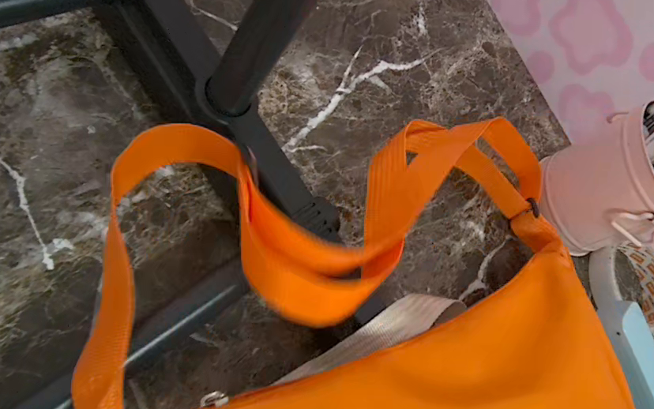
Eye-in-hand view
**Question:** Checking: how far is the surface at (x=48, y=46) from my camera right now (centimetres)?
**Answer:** 31.8 cm.

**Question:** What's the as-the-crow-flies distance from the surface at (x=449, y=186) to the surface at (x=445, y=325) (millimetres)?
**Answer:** 148 mm.

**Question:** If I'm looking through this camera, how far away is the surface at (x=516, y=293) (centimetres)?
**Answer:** 30.5 cm.

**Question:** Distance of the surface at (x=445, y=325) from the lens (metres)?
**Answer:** 0.279 m.

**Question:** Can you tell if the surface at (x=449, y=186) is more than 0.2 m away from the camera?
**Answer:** Yes.

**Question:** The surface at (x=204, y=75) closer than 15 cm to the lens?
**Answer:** No.

